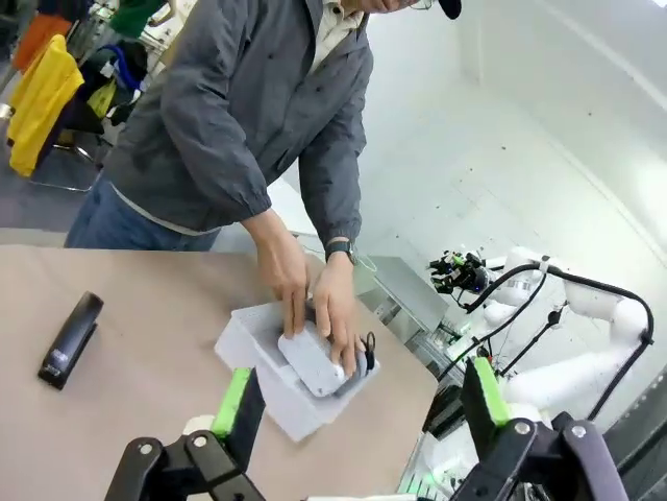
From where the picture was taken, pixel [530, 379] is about 83.3 cm away.
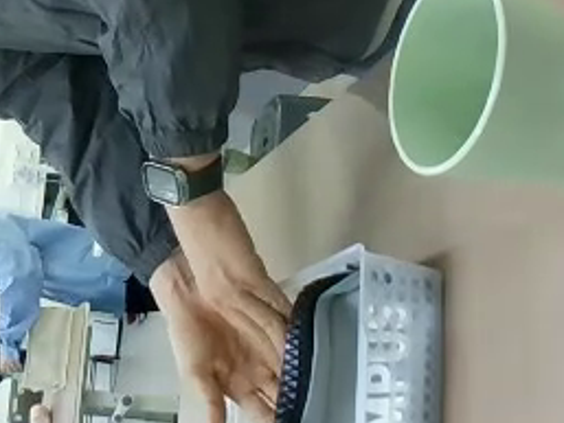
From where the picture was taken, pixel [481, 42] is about 34.6 cm away.
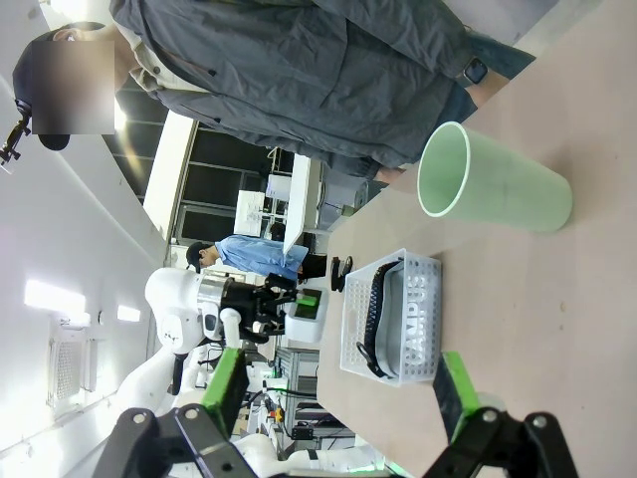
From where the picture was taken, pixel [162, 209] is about 511.9 cm away.
